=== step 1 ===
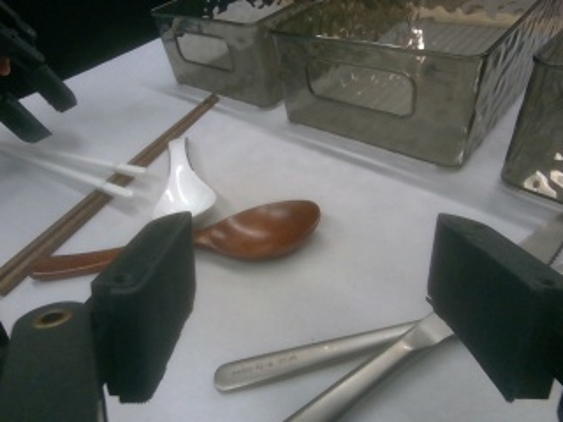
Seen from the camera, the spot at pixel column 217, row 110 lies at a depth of 36.7 cm.
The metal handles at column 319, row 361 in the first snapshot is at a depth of 16.9 cm.
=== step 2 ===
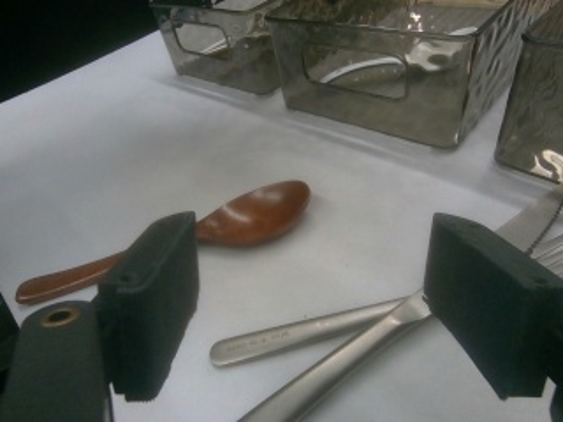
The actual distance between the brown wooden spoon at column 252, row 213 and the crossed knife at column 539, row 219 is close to 14.9 cm.
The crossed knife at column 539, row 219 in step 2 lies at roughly 19.3 cm from the camera.
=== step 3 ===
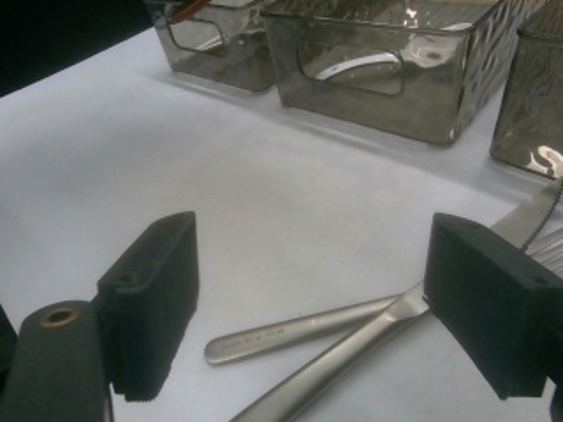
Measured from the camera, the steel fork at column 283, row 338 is 17.4 cm away.
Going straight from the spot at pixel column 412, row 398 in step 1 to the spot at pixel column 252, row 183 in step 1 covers 17.1 cm.
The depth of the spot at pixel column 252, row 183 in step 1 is 27.6 cm.
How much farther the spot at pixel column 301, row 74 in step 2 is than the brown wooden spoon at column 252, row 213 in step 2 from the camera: 7.1 cm.
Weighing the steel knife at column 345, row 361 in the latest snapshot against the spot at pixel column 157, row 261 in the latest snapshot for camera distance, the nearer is the spot at pixel column 157, row 261 in the latest snapshot.
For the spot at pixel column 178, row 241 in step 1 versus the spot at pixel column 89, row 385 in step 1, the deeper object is the spot at pixel column 178, row 241 in step 1.
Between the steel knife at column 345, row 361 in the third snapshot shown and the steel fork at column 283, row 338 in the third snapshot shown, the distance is 3.0 cm.
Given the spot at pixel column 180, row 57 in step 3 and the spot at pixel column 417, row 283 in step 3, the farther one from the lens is the spot at pixel column 180, row 57 in step 3.
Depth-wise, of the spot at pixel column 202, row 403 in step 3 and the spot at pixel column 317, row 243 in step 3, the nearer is the spot at pixel column 202, row 403 in step 3.
